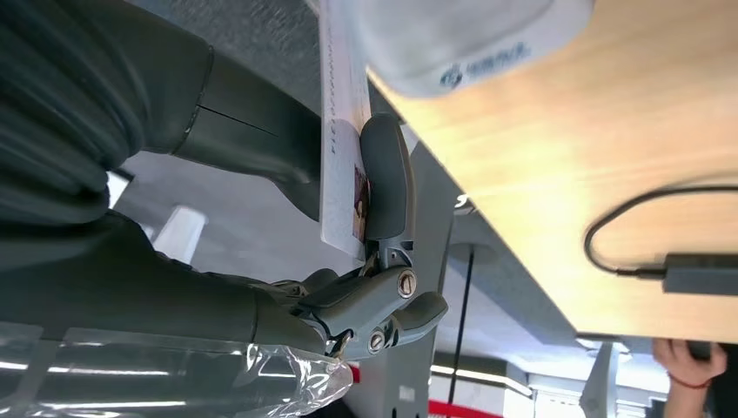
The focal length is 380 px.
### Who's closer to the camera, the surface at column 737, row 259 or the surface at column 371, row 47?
It looks like the surface at column 371, row 47 is nearer.

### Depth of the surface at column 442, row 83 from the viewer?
I'd say 16.3 cm.

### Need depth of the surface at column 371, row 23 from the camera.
The camera is 14.5 cm from the surface at column 371, row 23.

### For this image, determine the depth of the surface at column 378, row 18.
Somewhere near 14.2 cm.

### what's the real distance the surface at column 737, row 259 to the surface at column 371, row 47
Roughly 31.3 cm.

